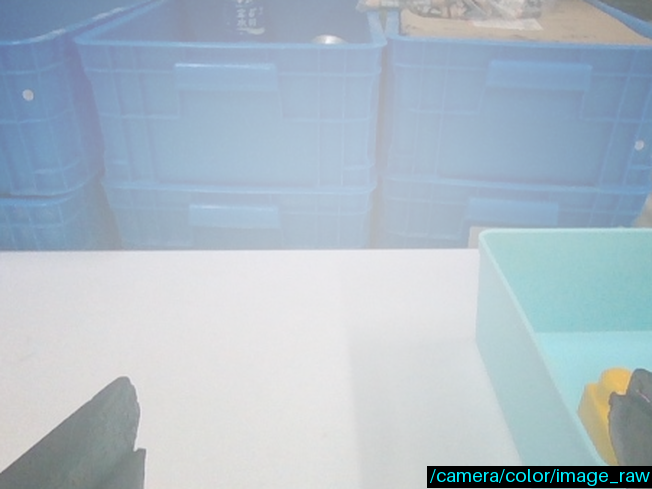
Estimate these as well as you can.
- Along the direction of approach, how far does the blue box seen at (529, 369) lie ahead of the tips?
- roughly 19.1 centimetres
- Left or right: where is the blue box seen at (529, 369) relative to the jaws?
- right
